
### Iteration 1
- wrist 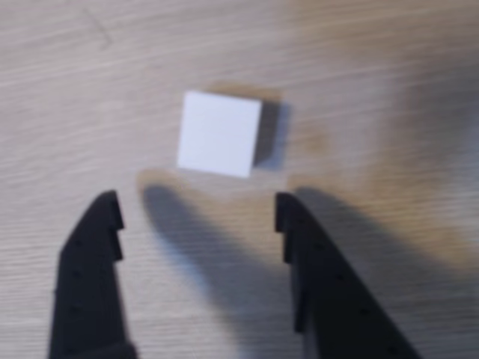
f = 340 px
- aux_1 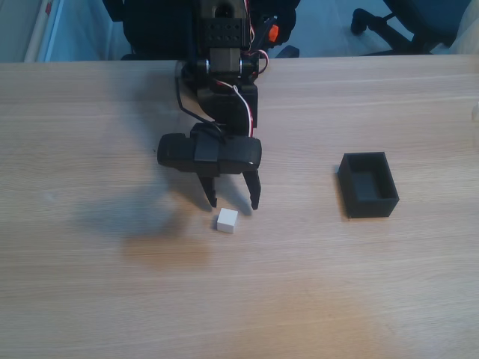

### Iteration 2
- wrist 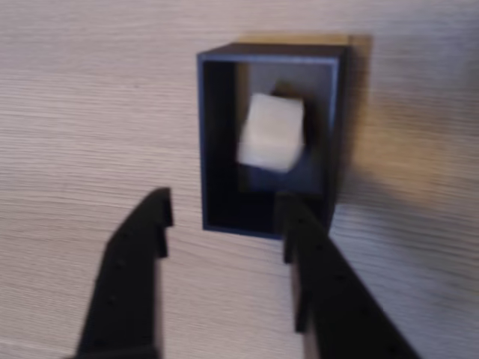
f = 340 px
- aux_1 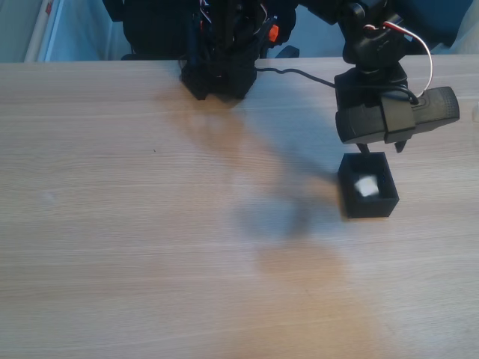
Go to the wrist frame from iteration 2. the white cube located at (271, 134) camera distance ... 134mm
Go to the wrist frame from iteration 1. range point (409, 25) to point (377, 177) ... 80mm
